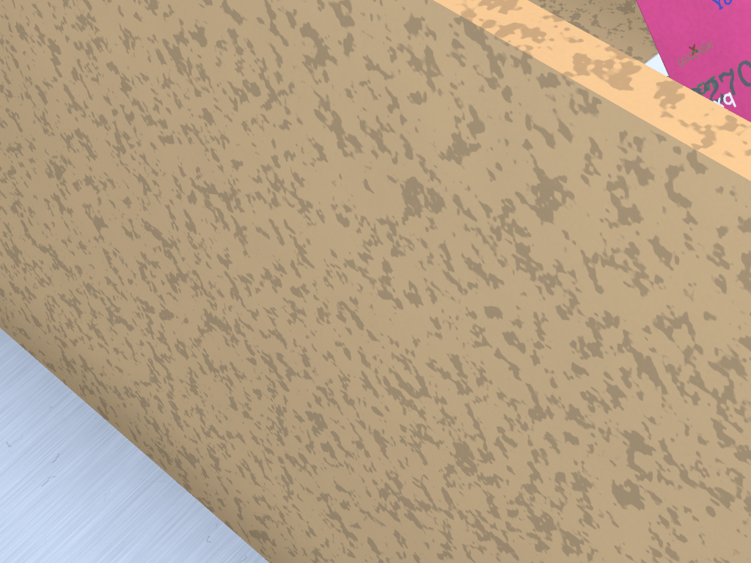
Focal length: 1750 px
Prompt: Checking: how far is point (86, 281) from my camera right now? Round it. Tell me briefly.
Response: About 46 cm.

Prompt: I need to know: is point (702, 113) over 11 cm from the camera? (yes/no)
Response: yes

Prompt: Point (535, 355) — depth? Round it. Answer in a sentence.
Response: Point (535, 355) sits about 31 cm away.

Prompt: So how far away from us is point (221, 366) in this picture? Round it. Answer in a sentence.
Response: I'd estimate 42 cm.

